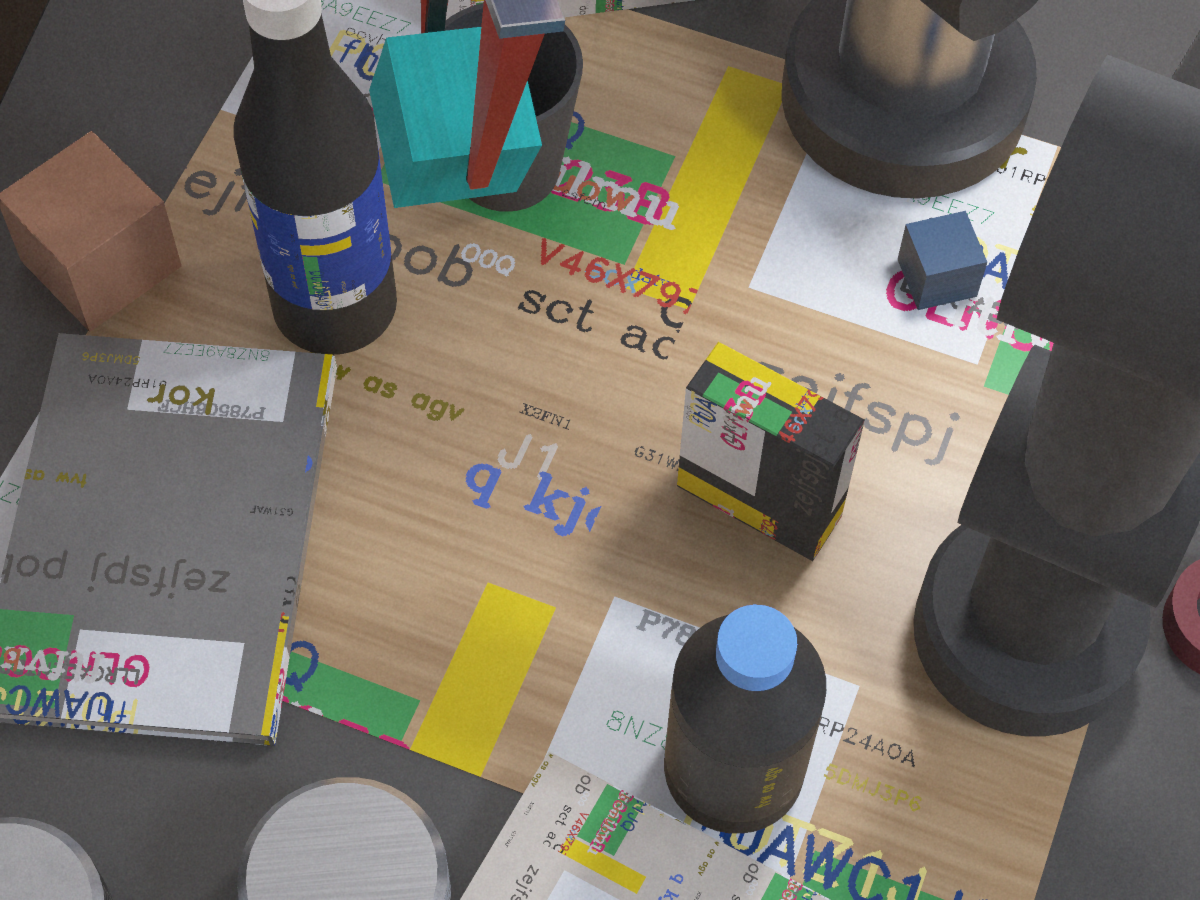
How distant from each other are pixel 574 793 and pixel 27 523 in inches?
10.85

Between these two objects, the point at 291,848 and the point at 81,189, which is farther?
the point at 81,189

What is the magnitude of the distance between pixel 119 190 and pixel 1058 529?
466 mm

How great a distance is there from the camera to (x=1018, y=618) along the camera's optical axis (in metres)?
0.909

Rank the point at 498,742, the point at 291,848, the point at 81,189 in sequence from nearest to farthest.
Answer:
the point at 291,848
the point at 498,742
the point at 81,189

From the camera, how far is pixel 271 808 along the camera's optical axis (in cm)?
90.6

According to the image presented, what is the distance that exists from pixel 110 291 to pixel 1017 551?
444mm

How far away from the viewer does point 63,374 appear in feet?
3.363

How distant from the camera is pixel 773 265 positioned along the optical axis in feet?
3.521

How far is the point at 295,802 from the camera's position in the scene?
904mm

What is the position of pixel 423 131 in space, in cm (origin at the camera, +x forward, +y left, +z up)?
(79.1, 6.3, 11.4)

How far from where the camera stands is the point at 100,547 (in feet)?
3.224

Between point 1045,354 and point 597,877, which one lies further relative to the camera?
point 597,877

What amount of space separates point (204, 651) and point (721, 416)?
0.808ft

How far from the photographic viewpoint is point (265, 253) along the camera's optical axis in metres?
0.990

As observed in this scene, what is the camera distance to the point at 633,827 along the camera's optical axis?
36.36 inches

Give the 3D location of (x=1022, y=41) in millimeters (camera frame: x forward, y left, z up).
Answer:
(1097, -210, 203)

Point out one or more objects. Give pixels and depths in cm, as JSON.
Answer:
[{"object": "box", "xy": [767, 450], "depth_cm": 93.8}, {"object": "block", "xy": [90, 230], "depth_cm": 101.2}]
